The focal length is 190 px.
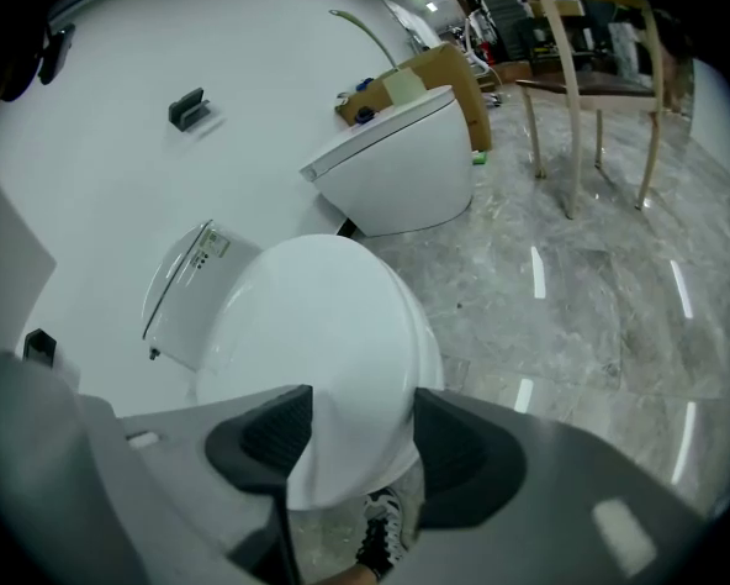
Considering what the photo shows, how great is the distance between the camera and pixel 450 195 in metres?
0.65

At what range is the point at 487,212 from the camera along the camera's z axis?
0.65 meters

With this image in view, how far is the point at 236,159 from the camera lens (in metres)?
0.63

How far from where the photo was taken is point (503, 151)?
2.558 feet

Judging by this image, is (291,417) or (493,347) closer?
(291,417)

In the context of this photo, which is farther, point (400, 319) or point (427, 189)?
point (427, 189)

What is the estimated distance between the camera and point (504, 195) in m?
0.64

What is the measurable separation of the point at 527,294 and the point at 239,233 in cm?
107.2

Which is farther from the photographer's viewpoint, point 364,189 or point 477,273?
point 364,189

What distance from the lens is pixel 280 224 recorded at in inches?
33.06

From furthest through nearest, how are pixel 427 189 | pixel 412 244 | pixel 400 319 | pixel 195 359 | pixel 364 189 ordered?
1. pixel 412 244
2. pixel 364 189
3. pixel 427 189
4. pixel 195 359
5. pixel 400 319

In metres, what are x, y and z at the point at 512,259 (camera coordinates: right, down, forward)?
(0.473, -0.107, 0.508)

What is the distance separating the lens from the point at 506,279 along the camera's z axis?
1.618 ft

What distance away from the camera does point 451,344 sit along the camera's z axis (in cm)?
49.9

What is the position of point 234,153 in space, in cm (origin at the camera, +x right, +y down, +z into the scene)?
(-58.3, -63.2, 62.4)

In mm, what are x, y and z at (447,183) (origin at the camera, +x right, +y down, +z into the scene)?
(301, -401, 600)

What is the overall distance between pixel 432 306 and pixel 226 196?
36.91 inches

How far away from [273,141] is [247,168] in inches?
8.66

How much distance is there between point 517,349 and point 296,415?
53.1cm

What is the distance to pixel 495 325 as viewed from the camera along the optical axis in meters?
0.45

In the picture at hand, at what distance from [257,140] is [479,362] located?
1262 millimetres

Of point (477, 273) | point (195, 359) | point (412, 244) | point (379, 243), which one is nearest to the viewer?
point (195, 359)

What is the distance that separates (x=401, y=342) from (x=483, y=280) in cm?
55.6
